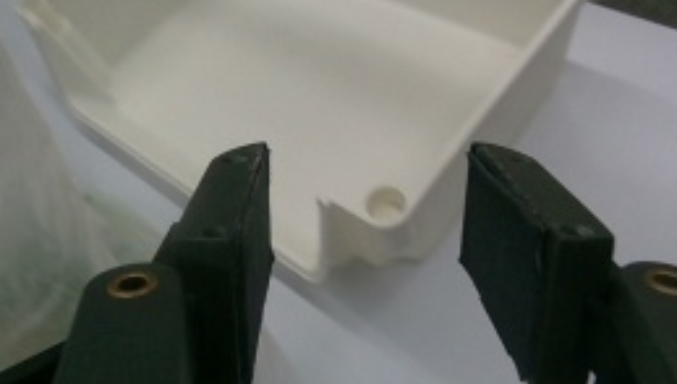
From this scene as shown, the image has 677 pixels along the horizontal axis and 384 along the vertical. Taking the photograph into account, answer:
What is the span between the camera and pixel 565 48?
0.964 feet

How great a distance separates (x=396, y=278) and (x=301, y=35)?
19.7 cm

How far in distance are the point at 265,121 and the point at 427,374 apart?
0.184m

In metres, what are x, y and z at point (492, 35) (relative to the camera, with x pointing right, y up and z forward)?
(0.098, 0.100, 0.358)

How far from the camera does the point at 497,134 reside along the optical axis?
0.894ft

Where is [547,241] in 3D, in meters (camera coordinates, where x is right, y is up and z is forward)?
(0.027, -0.006, 0.073)

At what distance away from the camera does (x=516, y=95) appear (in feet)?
0.851

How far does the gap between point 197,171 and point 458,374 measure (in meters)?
0.190

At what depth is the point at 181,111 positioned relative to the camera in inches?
14.97

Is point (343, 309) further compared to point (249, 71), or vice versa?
point (249, 71)

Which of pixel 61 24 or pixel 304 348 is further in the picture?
pixel 61 24

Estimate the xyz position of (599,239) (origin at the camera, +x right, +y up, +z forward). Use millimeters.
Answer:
(33, -6, 72)

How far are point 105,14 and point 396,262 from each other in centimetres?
26.9

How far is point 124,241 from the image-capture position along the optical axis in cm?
33.1

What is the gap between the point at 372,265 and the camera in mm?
288

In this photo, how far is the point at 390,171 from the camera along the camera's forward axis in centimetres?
32.0

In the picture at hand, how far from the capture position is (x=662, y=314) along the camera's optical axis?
64 mm

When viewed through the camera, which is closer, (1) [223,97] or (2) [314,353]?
(2) [314,353]

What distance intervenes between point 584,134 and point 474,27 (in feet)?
0.340

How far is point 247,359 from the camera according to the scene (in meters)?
0.080

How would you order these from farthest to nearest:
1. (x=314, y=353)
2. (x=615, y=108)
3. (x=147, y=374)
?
(x=615, y=108)
(x=314, y=353)
(x=147, y=374)

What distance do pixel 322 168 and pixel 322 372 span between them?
0.379 ft

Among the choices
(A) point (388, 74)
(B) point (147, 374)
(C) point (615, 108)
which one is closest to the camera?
(B) point (147, 374)
